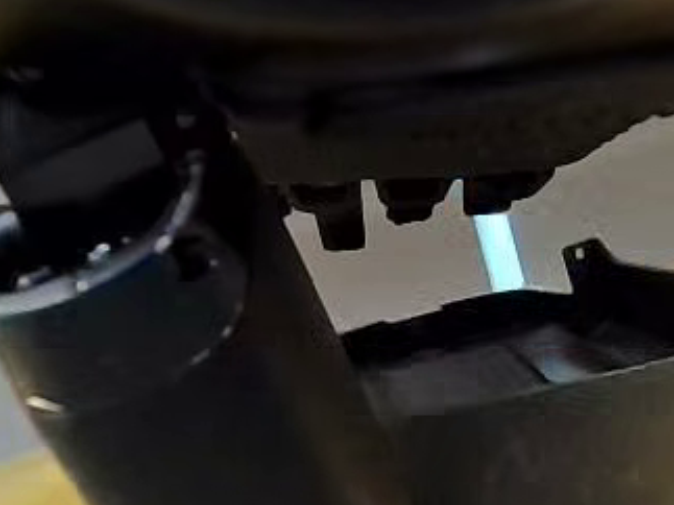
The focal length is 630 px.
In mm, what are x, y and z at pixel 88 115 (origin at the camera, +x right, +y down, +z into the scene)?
(-22, -12, 59)

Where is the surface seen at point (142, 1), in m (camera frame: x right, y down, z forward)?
(-0.015, -0.019, 0.052)

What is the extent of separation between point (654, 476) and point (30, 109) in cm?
10.5

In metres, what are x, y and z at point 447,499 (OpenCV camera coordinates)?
(0.018, 0.040, 0.096)

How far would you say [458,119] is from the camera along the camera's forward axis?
66mm

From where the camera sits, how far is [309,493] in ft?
0.202

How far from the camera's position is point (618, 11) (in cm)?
5.4

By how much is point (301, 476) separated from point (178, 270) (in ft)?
0.079

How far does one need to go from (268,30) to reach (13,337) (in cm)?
3.4

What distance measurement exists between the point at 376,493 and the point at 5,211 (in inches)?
1.87

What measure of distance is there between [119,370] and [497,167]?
51 millimetres

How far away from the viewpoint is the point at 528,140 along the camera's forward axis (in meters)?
0.072

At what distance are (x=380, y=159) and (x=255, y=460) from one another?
37mm

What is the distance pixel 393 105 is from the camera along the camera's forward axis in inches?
2.44

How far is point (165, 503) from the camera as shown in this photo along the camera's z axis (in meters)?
0.059

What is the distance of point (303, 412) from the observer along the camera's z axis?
0.061 metres

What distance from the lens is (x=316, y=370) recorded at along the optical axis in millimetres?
63

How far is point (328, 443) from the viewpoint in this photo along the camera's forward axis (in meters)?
0.063
